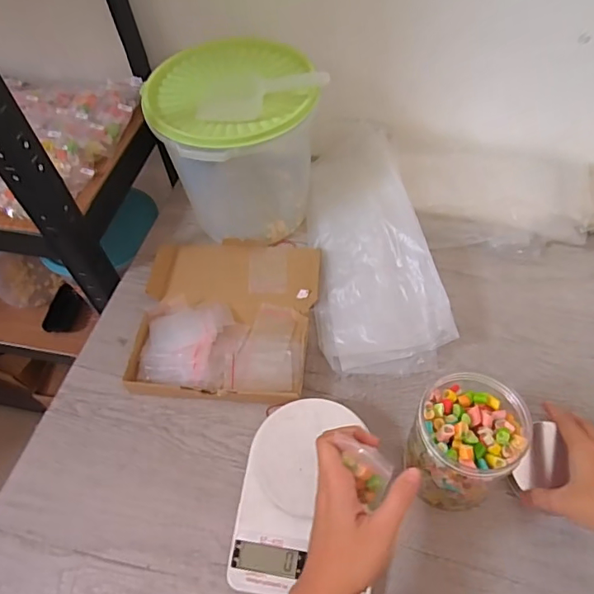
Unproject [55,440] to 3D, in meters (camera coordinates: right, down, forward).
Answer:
(-0.271, 0.161, 0.543)

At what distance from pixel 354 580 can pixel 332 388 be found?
24.4 centimetres

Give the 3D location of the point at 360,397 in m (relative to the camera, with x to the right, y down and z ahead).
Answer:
(0.071, 0.113, 0.548)

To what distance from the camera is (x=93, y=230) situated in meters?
0.646

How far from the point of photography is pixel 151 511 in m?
0.491

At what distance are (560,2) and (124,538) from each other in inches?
33.43

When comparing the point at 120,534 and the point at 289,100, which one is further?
the point at 289,100

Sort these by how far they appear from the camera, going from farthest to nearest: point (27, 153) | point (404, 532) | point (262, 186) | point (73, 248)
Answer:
point (262, 186) > point (73, 248) > point (27, 153) > point (404, 532)

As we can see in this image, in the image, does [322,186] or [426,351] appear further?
[322,186]

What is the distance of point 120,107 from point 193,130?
0.248m

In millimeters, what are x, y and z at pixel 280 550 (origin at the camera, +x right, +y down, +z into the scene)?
(-15, 233, 444)

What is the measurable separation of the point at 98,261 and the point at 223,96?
0.282 metres

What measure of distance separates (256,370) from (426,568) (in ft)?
0.872

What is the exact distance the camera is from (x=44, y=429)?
21.84 inches

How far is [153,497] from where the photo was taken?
0.499 meters

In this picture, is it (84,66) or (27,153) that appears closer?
(27,153)

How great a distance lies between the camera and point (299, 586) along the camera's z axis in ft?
1.141

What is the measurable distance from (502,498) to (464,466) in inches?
5.23

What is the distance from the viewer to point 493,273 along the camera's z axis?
64.4 centimetres

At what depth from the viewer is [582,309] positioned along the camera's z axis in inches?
23.51

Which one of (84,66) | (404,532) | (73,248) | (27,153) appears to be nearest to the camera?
(404,532)

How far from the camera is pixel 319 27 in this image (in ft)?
2.447

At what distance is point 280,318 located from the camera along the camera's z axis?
0.605m
